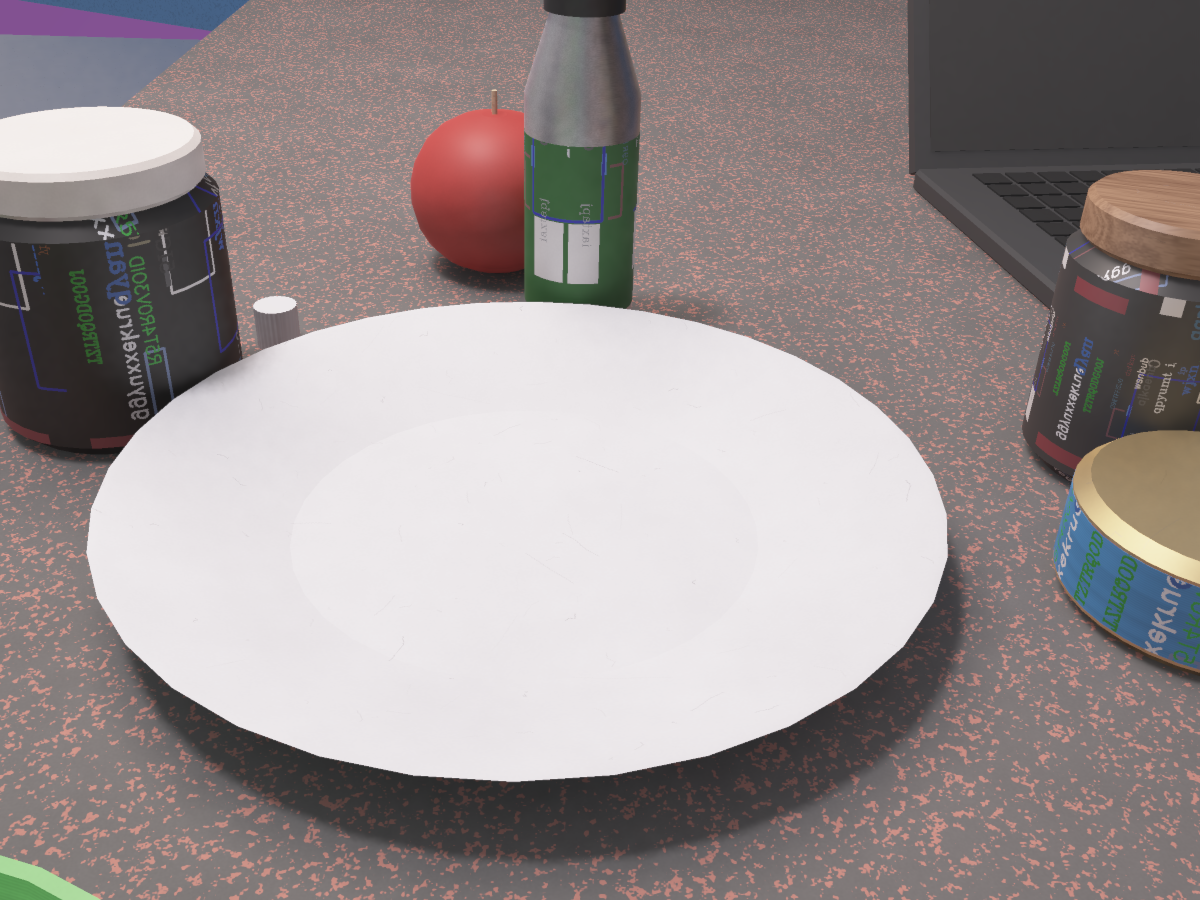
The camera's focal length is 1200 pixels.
depth from camera for the jar near (107, 273)
Answer: 37.2 cm
camera to the spot at pixel (48, 775) distance pls
Answer: 28.6 cm
How far from the camera would you say the cap near (276, 320) is?
Answer: 47.0 cm
